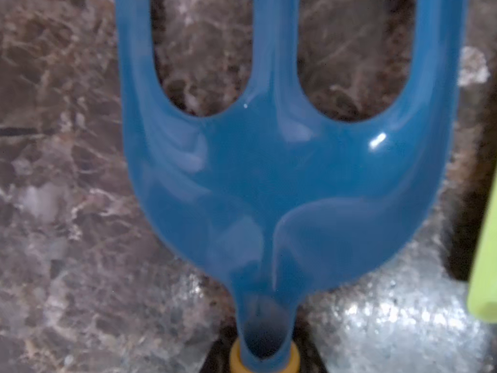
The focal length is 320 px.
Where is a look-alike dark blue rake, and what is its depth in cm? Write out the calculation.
Pixel: (282, 196)
Opposite edges: (123, 129), (451, 129)
Size in pixels = 451 - 123 = 328 px
Physical size ~ 7.5 cm
Depth = focal length * physical size / size in pixels = 320 * 7.5 / 328 = 7.3 cm
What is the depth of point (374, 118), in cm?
7.2
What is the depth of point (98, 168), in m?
0.082
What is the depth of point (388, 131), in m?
0.072
